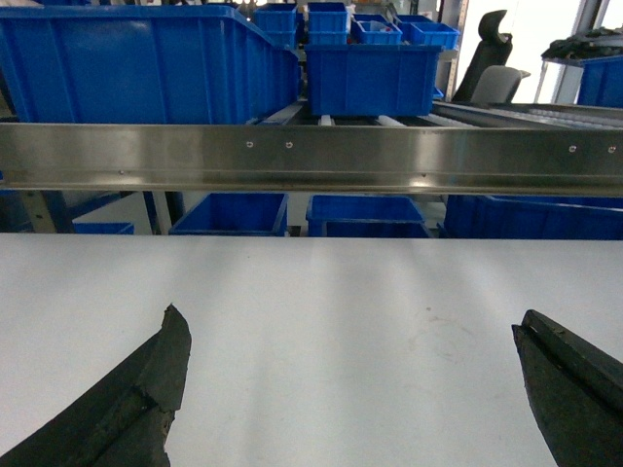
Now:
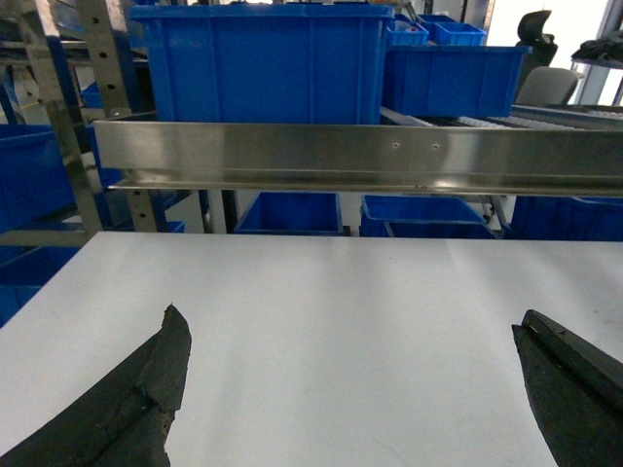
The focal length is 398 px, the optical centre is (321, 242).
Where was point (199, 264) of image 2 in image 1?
[59, 263]
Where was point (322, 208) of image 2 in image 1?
[272, 208]
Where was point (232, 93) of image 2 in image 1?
[85, 94]
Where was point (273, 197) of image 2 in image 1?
[221, 198]
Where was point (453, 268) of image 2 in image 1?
[309, 266]
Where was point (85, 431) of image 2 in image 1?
on the gripper
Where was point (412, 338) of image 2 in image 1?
[229, 335]
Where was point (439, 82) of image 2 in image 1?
[356, 81]
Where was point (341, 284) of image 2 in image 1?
[187, 282]
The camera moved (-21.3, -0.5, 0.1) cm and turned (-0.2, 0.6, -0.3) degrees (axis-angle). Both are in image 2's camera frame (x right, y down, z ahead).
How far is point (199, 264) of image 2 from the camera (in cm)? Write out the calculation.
In image 1: (59, 263)
Lens distortion: small
With the camera's turn undone = (59, 263) rotated by (0.2, -0.6, 0.3) degrees = (53, 260)
Parallax in x = 53 - 199 = -146 px
Pixels from centre = 53 - 321 = -268 px
Depth = (focal length × move right - pixels from centre × move ahead) / parallax = (398 × (-21.3) - (-268) × 0.1) / (-146) = (-8477.4 - (-26.8)) / (-146) = -8450.6 / (-146) = 57.9 cm
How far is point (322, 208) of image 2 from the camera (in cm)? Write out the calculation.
In image 1: (272, 208)
Lens distortion: small
With the camera's turn undone = (272, 208) rotated by (0.2, -0.6, 0.3) degrees = (268, 206)
Parallax in x = 268 - 322 = -54 px
Pixels from centre = 268 - 321 = -53 px
Depth = (focal length × move right - pixels from centre × move ahead) / parallax = (398 × (-21.3) - (-53) × 0.1) / (-54) = (-8477.4 - (-5.3)) / (-54) = -8472.1 / (-54) = 156.9 cm
